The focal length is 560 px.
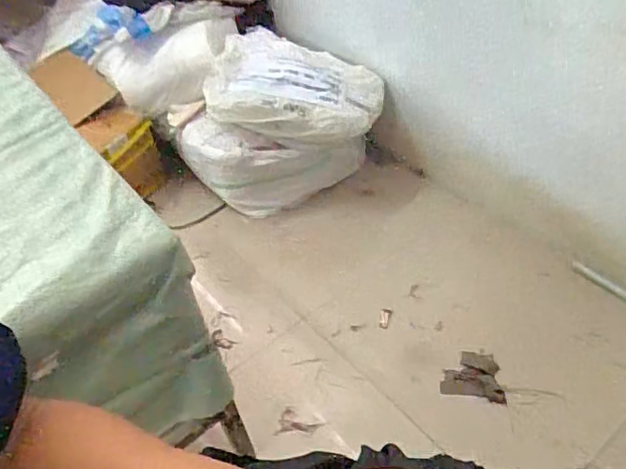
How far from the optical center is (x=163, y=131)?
1.38 metres

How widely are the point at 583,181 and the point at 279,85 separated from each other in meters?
0.69

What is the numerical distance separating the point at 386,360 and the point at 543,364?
30.5cm

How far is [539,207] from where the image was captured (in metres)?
1.28

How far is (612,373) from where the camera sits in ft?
3.52

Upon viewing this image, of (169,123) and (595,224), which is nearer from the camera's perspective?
(595,224)

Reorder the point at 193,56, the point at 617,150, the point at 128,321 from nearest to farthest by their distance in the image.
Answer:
1. the point at 128,321
2. the point at 617,150
3. the point at 193,56

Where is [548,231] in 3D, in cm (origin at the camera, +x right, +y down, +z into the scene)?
(53.7, -0.7, 127.1)

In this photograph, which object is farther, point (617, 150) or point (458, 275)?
point (458, 275)

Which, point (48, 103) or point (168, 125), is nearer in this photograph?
point (48, 103)

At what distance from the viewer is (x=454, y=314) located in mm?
1214

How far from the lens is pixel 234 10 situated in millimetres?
1424

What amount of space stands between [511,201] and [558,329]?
0.32m

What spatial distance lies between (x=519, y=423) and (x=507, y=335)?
193 millimetres

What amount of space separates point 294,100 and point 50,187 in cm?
72.6

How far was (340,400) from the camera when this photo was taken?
110.0cm

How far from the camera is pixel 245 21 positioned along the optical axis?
1.46 m

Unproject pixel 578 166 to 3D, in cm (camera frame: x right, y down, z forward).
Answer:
(56.1, -14.3, 117.9)

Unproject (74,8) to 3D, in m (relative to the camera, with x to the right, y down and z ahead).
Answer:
(-0.592, -0.560, 1.386)

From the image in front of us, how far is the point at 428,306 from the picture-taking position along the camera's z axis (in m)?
1.24

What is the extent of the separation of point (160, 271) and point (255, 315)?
621 mm

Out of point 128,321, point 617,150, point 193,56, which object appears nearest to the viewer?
point 128,321

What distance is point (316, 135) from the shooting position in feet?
4.23
